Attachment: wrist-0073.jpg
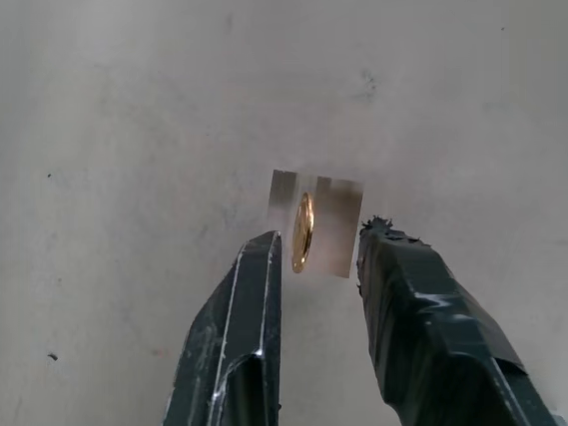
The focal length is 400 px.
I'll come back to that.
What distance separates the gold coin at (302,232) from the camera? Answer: Around 0.121 m.
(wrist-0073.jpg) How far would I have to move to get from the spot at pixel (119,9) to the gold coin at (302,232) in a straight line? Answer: ~0.112 m
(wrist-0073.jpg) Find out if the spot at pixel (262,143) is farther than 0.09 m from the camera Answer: Yes
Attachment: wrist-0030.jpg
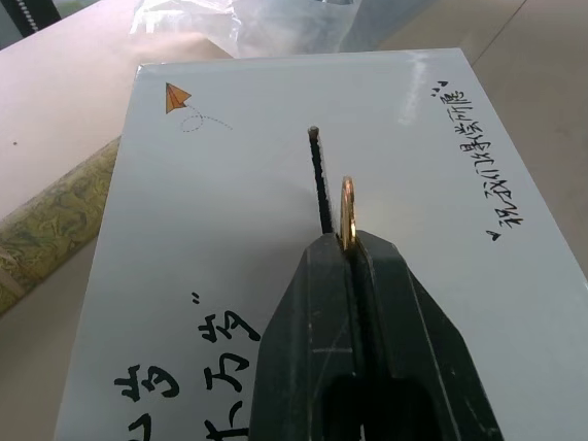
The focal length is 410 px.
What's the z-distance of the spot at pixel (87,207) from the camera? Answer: Estimated at 0.253 m.
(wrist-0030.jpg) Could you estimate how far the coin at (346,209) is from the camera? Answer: It's about 0.106 m away.
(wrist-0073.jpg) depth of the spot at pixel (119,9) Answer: 0.147 m or so.
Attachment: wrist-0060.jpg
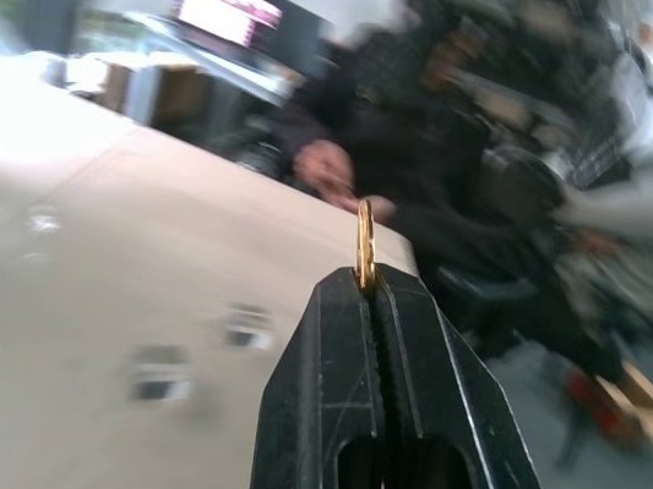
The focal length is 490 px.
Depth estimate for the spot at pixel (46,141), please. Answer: The depth is 0.483 m.
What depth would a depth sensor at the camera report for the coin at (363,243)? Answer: Looks like 0.100 m.
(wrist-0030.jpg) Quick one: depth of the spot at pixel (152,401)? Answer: That's 0.085 m.
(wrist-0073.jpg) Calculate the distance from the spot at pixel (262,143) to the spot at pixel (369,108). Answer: roughly 0.037 m
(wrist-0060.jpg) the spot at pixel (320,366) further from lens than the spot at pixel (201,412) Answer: No
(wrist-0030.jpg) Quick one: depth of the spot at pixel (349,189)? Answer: Depth: 0.109 m.
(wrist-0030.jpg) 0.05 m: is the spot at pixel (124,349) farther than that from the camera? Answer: Yes
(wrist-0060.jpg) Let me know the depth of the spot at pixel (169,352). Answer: 0.304 m from the camera.
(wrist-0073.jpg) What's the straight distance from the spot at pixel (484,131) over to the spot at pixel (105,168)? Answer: About 0.133 m, straight-line.
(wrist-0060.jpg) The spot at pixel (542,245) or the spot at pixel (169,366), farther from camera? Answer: The spot at pixel (542,245) is further.
